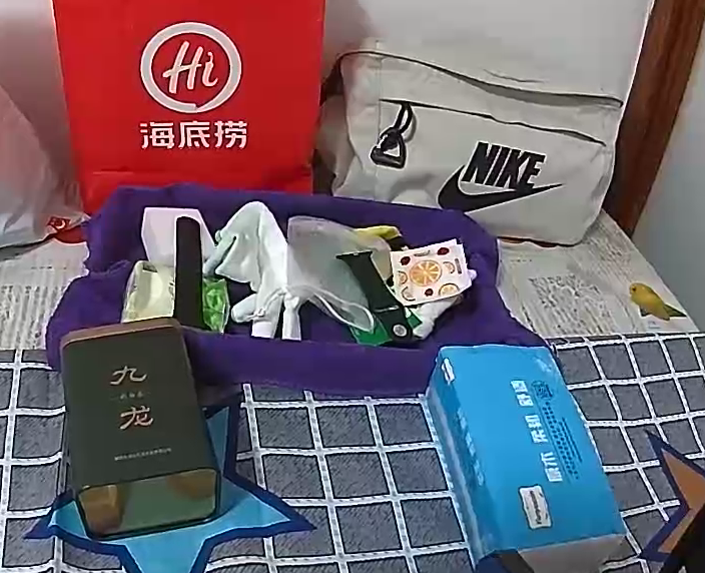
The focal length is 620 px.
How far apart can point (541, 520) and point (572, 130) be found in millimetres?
446

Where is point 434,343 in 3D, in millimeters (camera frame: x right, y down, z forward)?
(66, 44, 487)

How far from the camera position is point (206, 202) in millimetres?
560

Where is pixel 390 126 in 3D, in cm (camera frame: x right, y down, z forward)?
(4.0, -15.5, 58.5)

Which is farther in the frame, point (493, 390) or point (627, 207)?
point (627, 207)

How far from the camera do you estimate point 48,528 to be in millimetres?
305

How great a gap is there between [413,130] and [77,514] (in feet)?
1.467

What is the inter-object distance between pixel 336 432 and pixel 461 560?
4.79 inches

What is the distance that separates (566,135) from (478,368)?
0.343m

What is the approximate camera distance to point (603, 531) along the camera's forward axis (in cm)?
32.0

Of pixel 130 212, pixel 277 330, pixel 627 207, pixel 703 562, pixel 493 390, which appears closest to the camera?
pixel 703 562

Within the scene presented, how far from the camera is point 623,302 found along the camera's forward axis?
60.8 centimetres

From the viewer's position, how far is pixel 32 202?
499 millimetres

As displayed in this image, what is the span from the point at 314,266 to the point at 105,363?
0.620 feet

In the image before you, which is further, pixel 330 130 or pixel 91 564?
pixel 330 130

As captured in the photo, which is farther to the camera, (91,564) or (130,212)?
(130,212)

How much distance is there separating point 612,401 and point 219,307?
329 mm

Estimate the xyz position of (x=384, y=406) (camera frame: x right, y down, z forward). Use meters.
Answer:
(0.024, 0.085, 0.436)

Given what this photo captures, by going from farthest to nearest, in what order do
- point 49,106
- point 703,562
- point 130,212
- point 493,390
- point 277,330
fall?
1. point 49,106
2. point 130,212
3. point 277,330
4. point 493,390
5. point 703,562

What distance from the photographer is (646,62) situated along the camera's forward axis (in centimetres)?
75.1

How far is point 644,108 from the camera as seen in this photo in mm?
780

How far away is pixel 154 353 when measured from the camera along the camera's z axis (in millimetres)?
358

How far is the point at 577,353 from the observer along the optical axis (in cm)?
50.8
